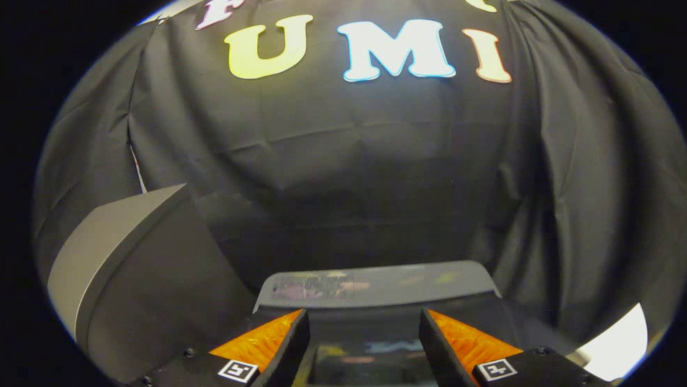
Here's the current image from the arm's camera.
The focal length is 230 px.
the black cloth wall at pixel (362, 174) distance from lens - 76 centimetres
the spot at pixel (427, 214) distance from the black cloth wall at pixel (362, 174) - 30 centimetres
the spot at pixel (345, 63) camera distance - 64 centimetres
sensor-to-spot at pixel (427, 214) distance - 81 centimetres
